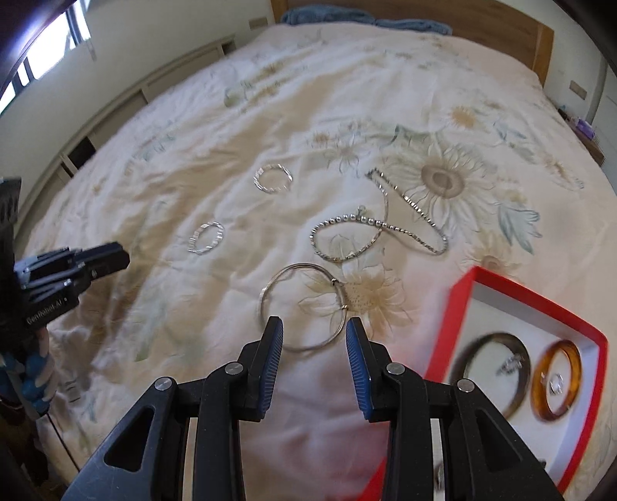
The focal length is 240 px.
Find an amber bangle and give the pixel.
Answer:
(536, 381)

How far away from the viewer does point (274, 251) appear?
206 mm

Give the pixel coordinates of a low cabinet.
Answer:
(115, 115)

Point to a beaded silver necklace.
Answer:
(349, 218)

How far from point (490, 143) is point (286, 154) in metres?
0.295

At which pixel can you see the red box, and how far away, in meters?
[455, 320], 0.123 meters

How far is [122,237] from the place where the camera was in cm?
22.1

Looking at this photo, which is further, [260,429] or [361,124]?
[361,124]

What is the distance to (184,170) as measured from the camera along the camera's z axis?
25.1 cm

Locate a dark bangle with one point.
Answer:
(458,365)

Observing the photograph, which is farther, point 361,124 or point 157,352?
point 361,124

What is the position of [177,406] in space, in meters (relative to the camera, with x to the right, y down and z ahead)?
(-0.046, 0.048, 0.060)

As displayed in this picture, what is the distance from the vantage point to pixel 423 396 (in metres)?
0.061

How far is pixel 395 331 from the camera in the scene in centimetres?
16.2

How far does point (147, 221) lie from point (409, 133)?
1.134 ft

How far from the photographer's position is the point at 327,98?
1.076 ft

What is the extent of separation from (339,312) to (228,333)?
89 mm

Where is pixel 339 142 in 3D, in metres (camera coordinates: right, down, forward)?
(0.030, -0.145, 0.260)

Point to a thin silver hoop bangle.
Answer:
[262,303]

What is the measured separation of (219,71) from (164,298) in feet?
2.944

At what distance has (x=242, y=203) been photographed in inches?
9.27

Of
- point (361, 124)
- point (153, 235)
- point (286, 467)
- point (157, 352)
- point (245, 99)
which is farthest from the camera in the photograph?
point (245, 99)

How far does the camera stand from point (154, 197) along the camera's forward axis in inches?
9.73
